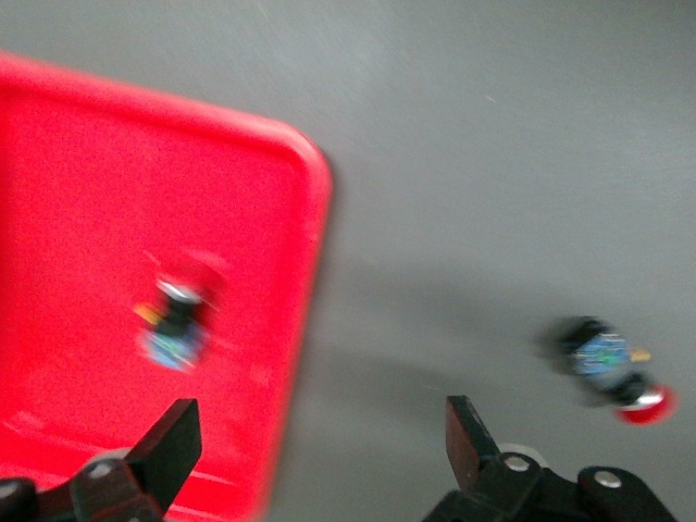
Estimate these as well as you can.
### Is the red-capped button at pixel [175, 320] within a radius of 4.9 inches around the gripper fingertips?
no

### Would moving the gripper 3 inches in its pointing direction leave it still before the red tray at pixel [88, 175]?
yes

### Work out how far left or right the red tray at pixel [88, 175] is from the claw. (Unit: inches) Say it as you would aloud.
seven inches left

